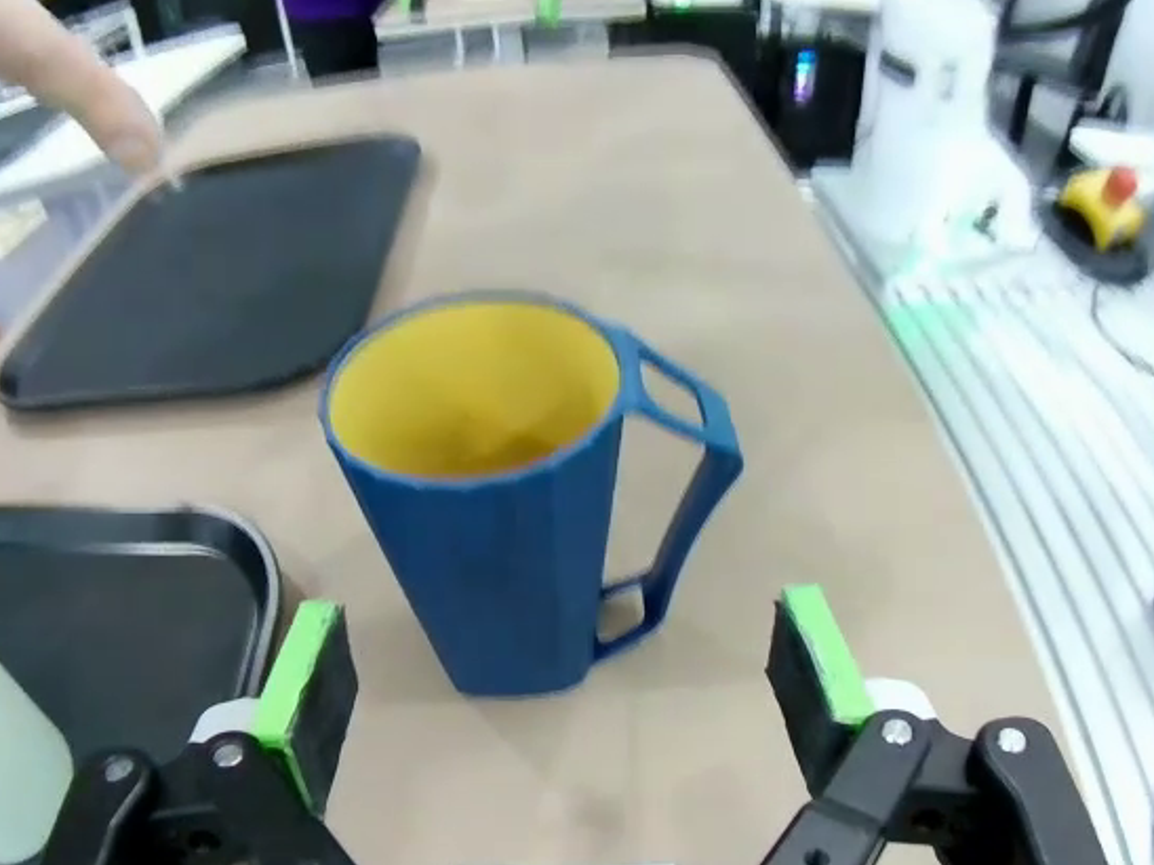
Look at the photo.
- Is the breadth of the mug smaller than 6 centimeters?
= No.
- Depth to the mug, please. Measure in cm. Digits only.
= 16.4
